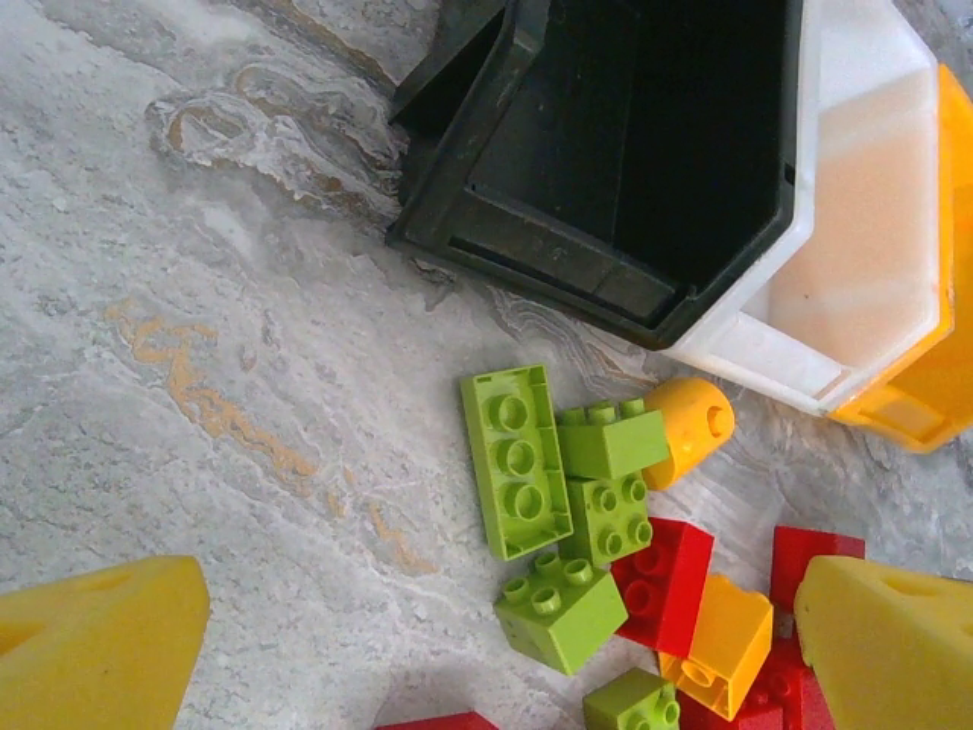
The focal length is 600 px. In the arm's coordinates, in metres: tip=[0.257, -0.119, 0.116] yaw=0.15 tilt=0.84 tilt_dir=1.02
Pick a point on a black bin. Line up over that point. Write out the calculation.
Black bin: pixel (640, 137)
Where the gripper would land: (299, 528)
Offset right in the picture ≈ 0.138 m
Offset up in the picture ≈ 0.162 m
Picture right, in the arm's axes = (cos(yaw), sin(yaw)) = (cos(0.15), sin(0.15)) = (0.989, 0.149)
Picture up, in the arm's axes = (-sin(yaw), cos(yaw)) = (-0.149, 0.989)
Move = offset right × picture right + offset up × picture up = 0.138 × (0.989, 0.149) + 0.162 × (-0.149, 0.989) = (0.112, 0.181) m
Target = tip + move = (0.257, -0.119) + (0.112, 0.181) = (0.369, 0.062) m
Distance to move = √(0.112² + 0.181²) = 0.213 m
Already lined up (within 0.02 m)? 0.213 ≥ 0.02, so no
